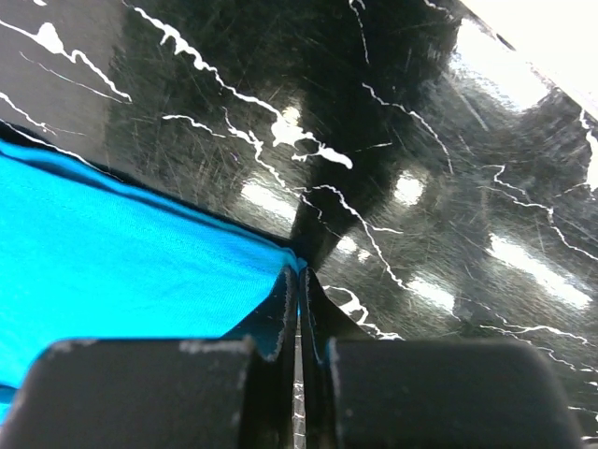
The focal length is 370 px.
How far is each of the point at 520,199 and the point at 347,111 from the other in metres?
0.06

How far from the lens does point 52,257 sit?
167 millimetres

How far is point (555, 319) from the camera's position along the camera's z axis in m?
0.14

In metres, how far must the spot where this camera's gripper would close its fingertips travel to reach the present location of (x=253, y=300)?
0.03

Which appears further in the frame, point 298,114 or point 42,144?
point 42,144

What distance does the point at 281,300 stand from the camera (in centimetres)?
10.6

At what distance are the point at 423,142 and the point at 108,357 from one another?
0.09 m

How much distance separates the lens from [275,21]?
87 mm

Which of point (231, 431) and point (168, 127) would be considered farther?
point (168, 127)

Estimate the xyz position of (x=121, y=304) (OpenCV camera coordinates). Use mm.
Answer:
(-94, 39, 189)

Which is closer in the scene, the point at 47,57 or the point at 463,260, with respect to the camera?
the point at 47,57

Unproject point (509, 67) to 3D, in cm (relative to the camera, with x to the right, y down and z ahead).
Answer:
(4.8, -3.7, 8.4)

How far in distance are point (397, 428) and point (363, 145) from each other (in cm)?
8.7

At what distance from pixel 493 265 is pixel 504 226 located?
0.02m

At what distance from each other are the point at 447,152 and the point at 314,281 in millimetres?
59

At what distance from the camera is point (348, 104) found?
98mm

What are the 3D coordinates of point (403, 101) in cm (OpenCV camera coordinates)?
(2.6, -3.3, 9.5)

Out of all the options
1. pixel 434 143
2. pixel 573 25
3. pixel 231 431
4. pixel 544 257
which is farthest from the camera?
pixel 544 257

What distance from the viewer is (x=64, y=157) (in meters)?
0.13

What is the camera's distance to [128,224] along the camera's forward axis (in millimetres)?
144

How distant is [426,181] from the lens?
0.362 ft

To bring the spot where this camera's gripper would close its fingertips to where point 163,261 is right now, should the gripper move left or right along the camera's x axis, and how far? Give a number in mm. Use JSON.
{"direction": "left", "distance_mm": 59}

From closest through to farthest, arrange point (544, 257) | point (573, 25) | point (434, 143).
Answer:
point (573, 25)
point (434, 143)
point (544, 257)

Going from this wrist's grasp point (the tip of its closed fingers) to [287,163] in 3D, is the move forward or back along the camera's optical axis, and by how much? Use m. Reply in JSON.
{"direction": "back", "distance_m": 0.034}

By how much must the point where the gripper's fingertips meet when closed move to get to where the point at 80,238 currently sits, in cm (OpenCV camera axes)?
(-9.2, -1.5, 0.5)

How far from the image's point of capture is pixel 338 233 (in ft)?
0.43

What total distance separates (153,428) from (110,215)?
0.13 metres
